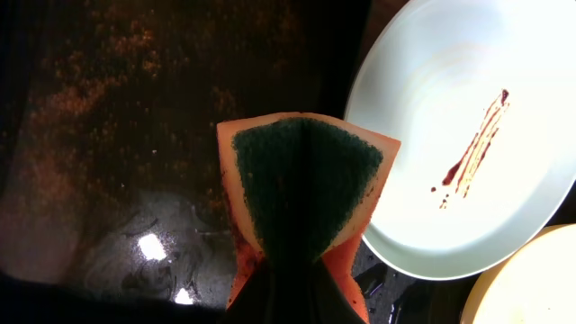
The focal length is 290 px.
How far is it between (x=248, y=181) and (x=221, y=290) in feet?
0.42

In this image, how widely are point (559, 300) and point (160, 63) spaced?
1.105 ft

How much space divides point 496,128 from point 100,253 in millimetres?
270

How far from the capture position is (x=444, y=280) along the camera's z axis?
0.21 m

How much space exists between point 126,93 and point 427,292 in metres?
0.24

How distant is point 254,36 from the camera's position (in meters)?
0.17

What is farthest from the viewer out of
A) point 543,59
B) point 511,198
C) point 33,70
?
point 511,198

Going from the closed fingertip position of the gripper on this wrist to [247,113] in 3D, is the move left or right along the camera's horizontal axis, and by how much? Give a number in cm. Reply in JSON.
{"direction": "left", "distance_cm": 2.6}

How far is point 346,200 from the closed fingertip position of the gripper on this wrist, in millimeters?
30

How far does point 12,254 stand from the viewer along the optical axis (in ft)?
0.53

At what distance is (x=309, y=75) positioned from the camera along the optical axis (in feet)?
0.60

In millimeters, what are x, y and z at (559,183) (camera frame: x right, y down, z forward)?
(194, 15, 208)

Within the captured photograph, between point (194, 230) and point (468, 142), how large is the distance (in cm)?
19.2

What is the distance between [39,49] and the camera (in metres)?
0.16

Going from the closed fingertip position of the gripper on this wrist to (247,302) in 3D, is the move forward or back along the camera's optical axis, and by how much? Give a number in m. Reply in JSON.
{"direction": "back", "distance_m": 0.034}

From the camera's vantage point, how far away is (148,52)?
16.6 centimetres

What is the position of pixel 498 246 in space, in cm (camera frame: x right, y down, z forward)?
(14.9, 6.0, 20.8)

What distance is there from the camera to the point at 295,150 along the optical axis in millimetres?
89

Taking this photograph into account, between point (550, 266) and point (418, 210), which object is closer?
point (418, 210)

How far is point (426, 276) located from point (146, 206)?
18.2cm

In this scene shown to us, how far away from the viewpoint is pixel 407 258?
0.632 feet

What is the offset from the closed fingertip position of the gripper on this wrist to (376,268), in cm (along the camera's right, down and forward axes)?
(6.1, 4.0, 10.8)

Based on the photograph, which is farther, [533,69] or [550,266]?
[550,266]

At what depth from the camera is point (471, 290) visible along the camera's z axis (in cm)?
21.9

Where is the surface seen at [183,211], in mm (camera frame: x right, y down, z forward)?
(-65, 30, 177)

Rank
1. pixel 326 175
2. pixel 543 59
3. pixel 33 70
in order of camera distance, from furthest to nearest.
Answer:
pixel 543 59
pixel 33 70
pixel 326 175

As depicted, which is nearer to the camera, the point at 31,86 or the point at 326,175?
the point at 326,175
